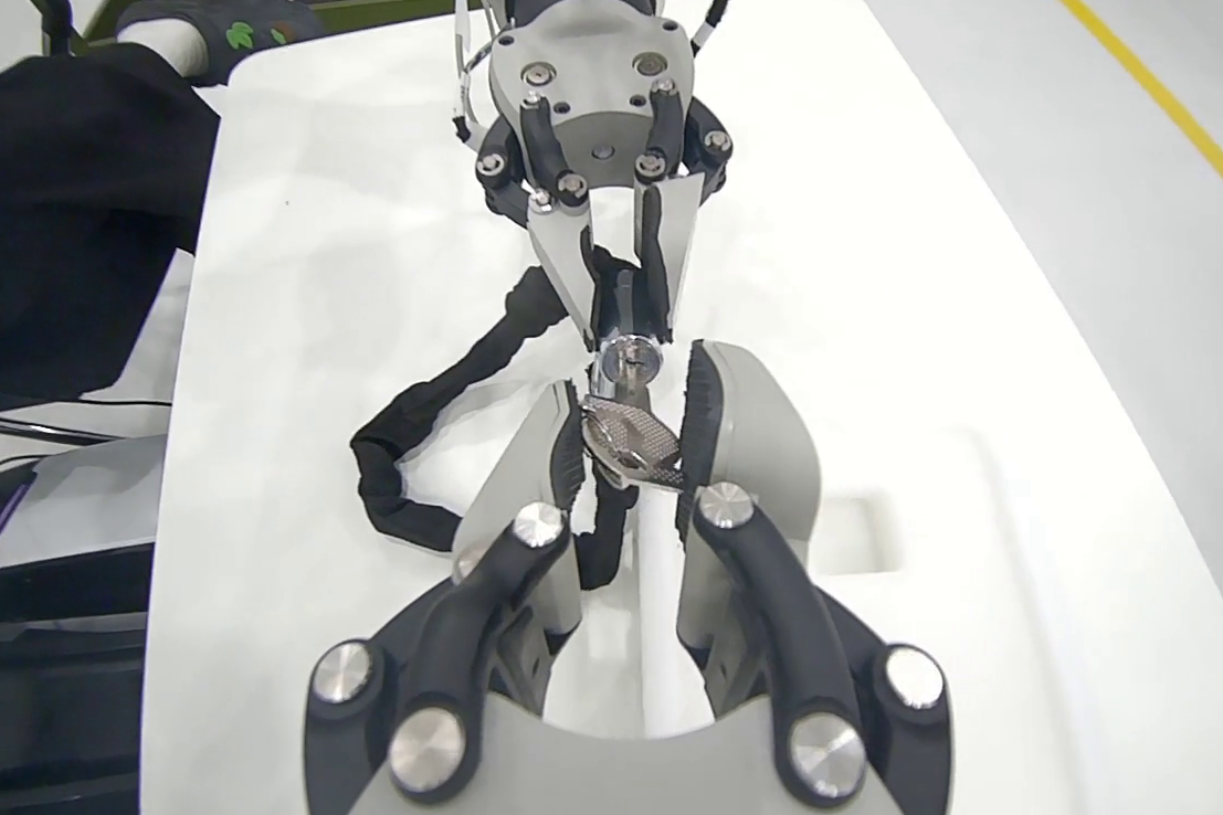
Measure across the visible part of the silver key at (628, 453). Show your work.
Actual size ≈ 2.0 cm
Edge pixels: (621, 481), (641, 409)
Apparent size = √((641 − 621)² + (481 − 409)²) = 75 px
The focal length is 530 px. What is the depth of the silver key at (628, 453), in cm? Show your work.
Depth = focal length × actual size / apparent size = 530 × 2.0 / 75 = 14.1 cm
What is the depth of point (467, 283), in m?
0.361
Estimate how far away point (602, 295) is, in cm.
17.0
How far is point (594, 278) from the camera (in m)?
0.166
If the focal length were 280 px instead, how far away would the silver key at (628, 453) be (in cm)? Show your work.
Depth = focal length × actual size / apparent size = 280 × 2.0 / 75 = 7.5 cm
